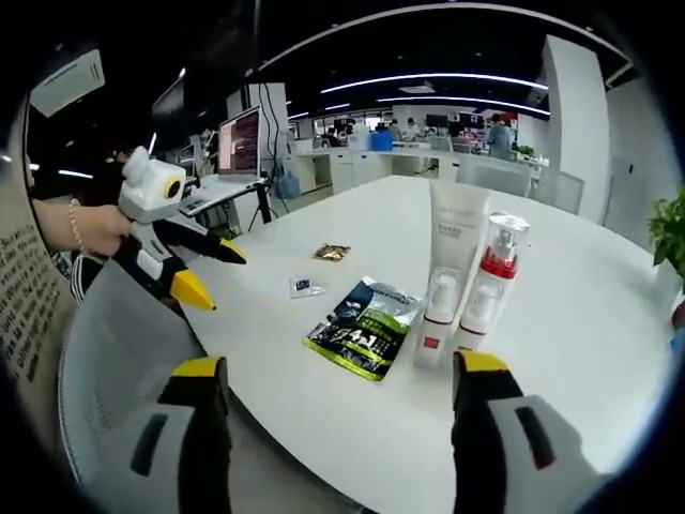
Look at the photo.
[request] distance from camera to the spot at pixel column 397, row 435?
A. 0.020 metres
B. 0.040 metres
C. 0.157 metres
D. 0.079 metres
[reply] C. 0.157 metres
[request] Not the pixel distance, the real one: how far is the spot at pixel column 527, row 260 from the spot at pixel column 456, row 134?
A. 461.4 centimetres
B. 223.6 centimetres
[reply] A. 461.4 centimetres
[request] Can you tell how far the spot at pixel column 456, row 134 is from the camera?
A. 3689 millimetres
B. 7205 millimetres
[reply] A. 3689 millimetres
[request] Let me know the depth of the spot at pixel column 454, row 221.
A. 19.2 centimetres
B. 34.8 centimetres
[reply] A. 19.2 centimetres
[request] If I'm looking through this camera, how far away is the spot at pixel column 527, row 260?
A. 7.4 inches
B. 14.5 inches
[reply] B. 14.5 inches
